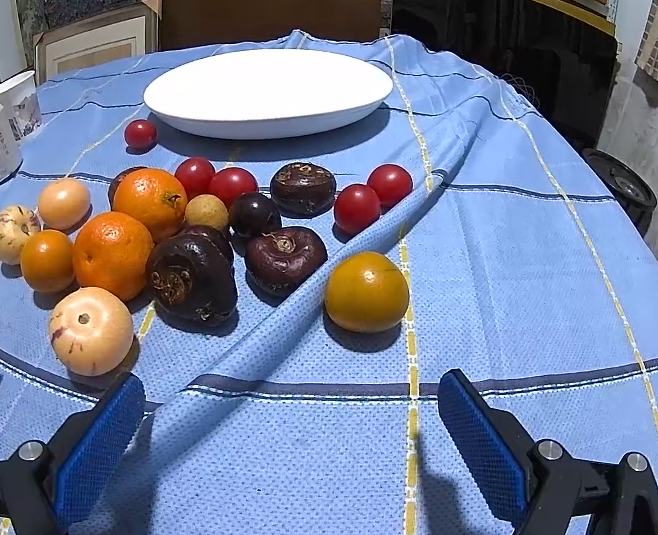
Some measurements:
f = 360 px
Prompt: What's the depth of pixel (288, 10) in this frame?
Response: It's 1066 mm away.

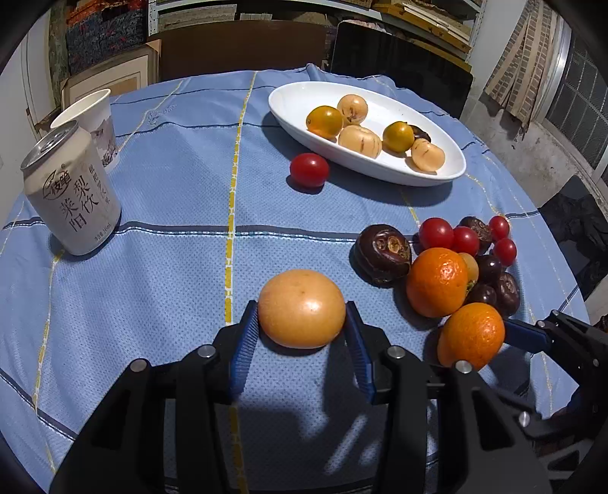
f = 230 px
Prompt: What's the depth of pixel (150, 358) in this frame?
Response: It's 101 mm away.

